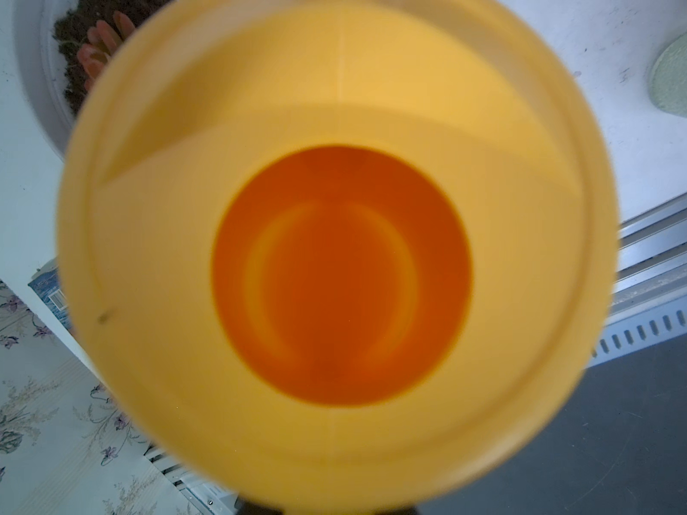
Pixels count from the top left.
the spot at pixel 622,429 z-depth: 350 mm
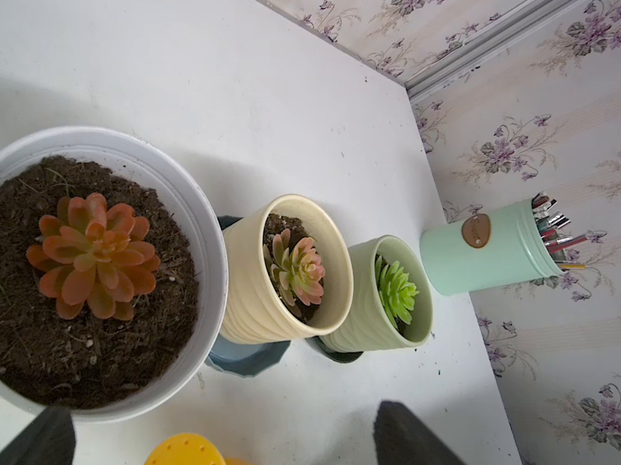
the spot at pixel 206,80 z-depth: 411 mm
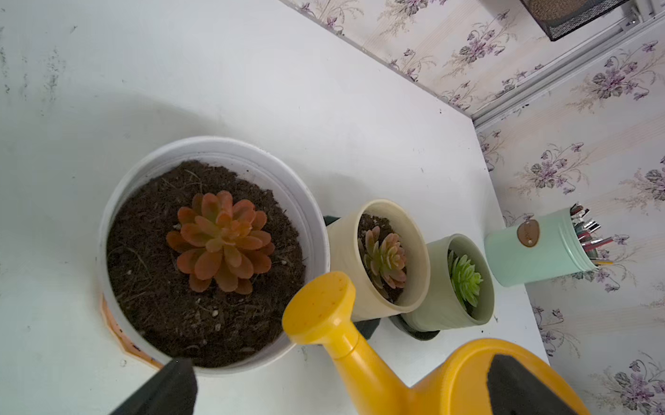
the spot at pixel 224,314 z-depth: 196 mm
